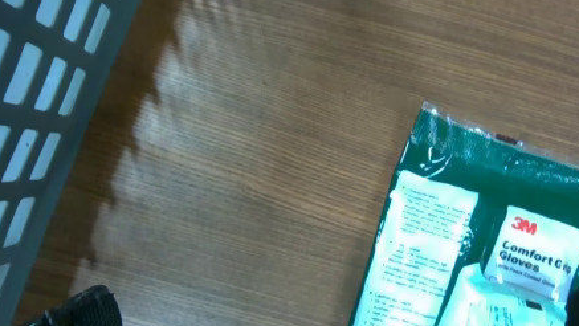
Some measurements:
What's the lateral misalignment of the green glove package at (489, 227) relative to the jaws? Answer: Right 3.6 in.
The green glove package at (489, 227) — how far ahead of the fingertips along the approach axis? Answer: 6.1 in.
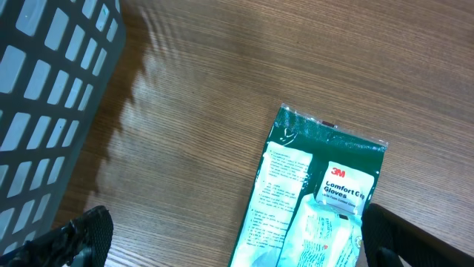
What's the lateral misalignment of the green glove package at (318, 171) relative to the jaws? Answer: Right 3.6 in.
The green glove package at (318, 171) — how far ahead of the fingertips along the approach axis? Answer: 6.1 in.
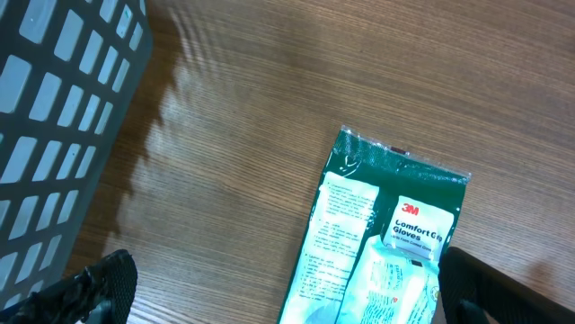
What's the lateral misalignment of the green glove package at (384, 215) relative to the jaws? Answer: Right 3.5 in.
The green glove package at (384, 215) — how far ahead of the fingertips along the approach axis? Answer: 6.0 in.
